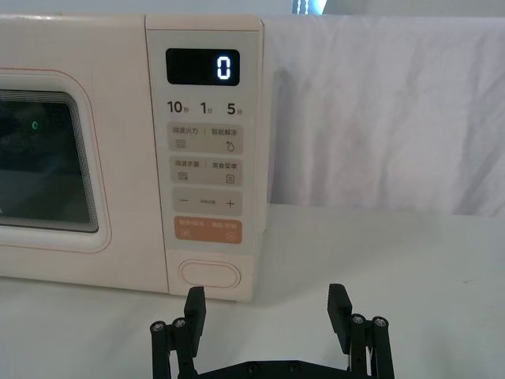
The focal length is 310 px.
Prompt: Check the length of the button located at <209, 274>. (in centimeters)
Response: It's 5.8 centimeters long.

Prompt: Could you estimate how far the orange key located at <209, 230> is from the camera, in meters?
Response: The orange key located at <209, 230> sits about 0.268 meters away.

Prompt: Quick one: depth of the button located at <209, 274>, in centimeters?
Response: 28.6 centimeters.

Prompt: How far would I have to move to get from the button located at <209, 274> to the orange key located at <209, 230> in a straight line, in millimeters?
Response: Close to 46 millimeters.

